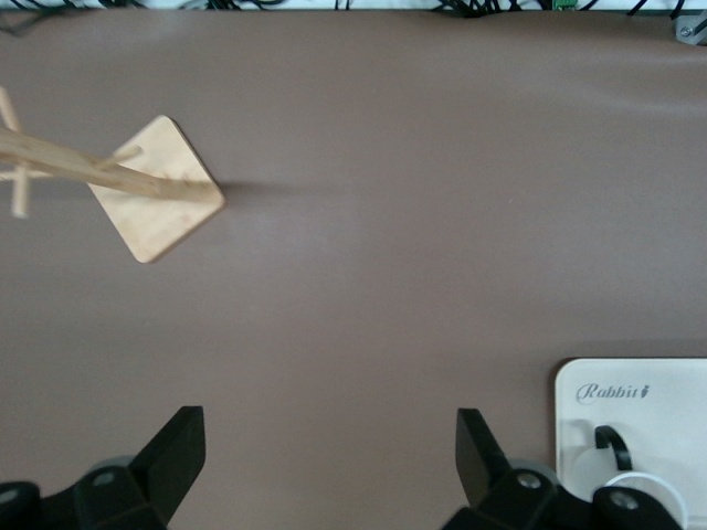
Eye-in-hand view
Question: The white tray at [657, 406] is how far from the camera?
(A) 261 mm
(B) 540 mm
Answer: B

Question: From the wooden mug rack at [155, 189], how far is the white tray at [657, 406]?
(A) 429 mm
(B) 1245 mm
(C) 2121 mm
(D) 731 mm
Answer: D

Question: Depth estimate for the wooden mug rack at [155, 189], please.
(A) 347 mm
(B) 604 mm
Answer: B

